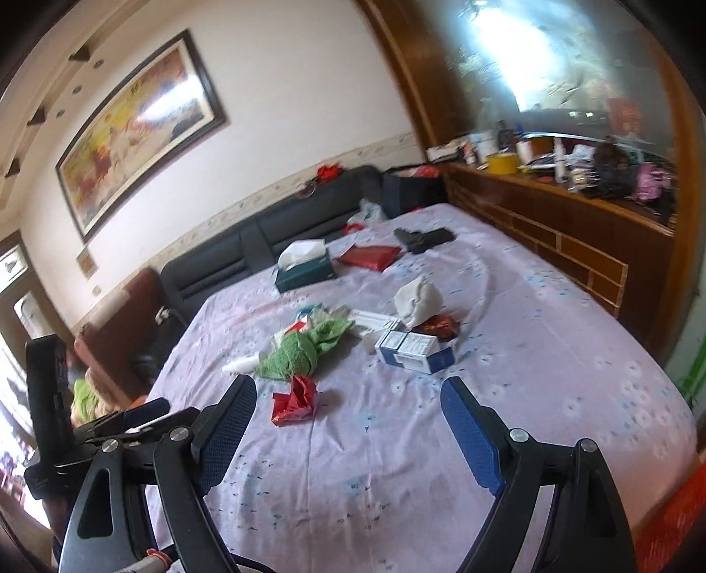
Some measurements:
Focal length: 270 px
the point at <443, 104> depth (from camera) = 1.00 meters
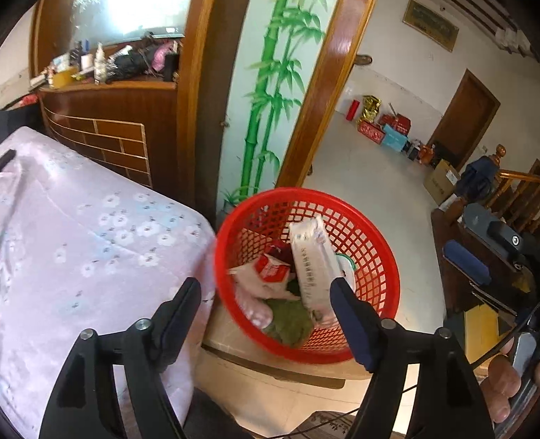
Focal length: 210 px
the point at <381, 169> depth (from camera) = 2.42 meters
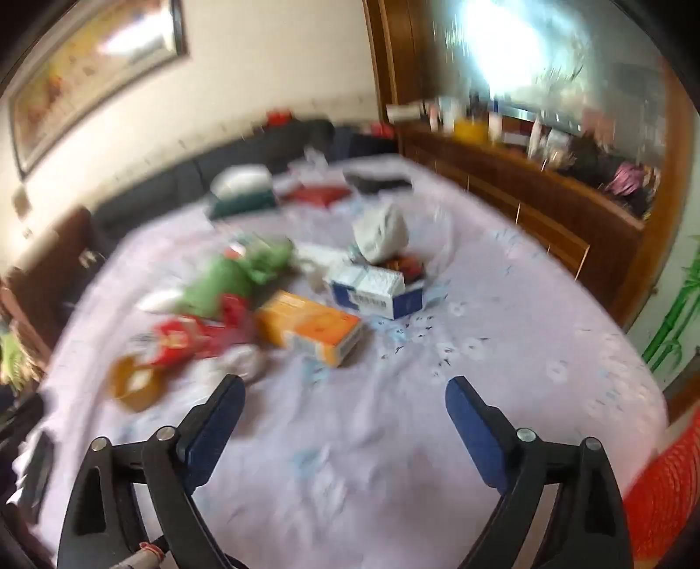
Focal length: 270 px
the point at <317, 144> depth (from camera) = 1.28 meters
